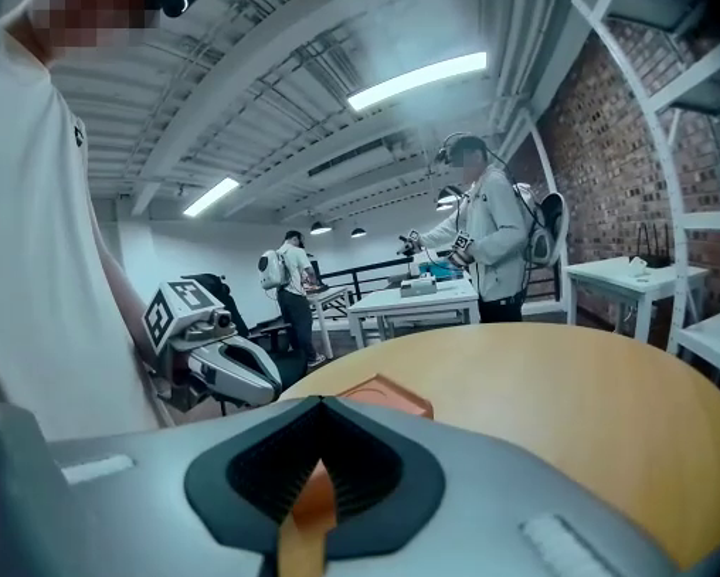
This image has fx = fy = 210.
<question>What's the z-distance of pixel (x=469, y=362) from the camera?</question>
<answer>534 millimetres</answer>
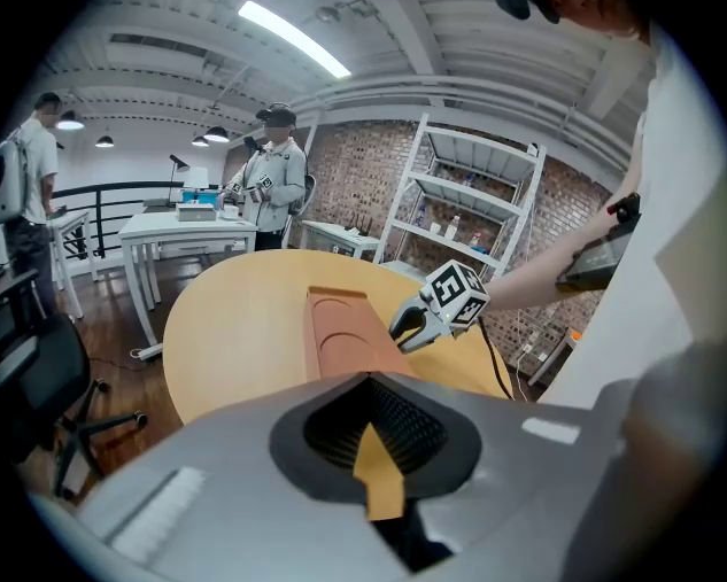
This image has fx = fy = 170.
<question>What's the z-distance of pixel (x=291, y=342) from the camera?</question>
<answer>317 millimetres</answer>
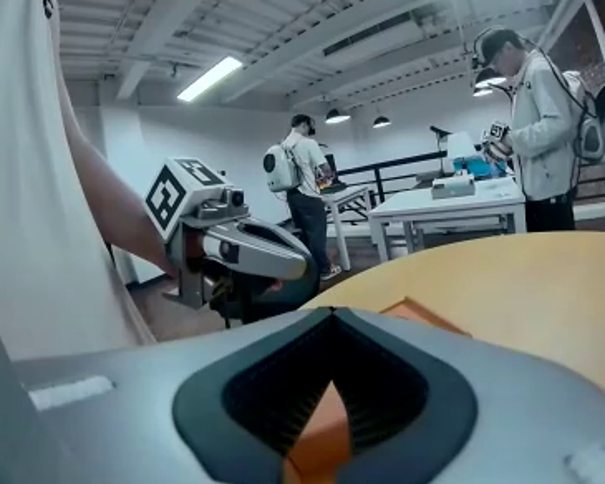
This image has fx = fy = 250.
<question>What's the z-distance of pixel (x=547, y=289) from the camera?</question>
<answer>359 millimetres</answer>
